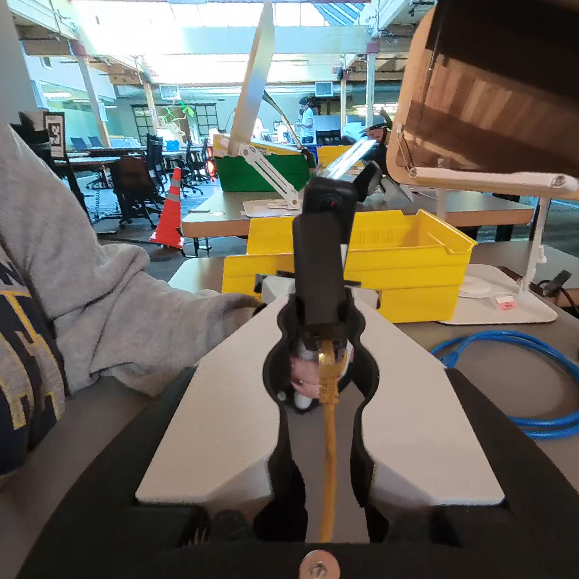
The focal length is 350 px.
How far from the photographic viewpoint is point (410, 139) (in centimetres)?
52.9

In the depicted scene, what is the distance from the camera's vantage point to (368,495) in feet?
0.23

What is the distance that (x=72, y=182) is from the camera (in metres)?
3.94

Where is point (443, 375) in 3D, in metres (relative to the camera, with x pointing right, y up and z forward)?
(0.041, -0.023, 0.087)

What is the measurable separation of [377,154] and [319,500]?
783 mm

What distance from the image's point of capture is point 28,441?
28.3 centimetres

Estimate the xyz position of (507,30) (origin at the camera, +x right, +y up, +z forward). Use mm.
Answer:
(262, 304, 429)

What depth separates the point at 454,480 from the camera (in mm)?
60

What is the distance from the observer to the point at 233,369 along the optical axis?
0.311ft

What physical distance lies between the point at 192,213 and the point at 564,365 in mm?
742

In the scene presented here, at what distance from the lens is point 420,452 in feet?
0.22

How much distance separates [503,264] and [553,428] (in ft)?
1.41

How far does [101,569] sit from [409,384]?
7.0 cm

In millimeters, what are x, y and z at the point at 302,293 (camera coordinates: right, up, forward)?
(6, -3, 144)

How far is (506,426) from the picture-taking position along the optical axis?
0.07m

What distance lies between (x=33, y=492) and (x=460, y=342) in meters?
0.41

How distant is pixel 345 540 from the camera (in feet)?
0.63
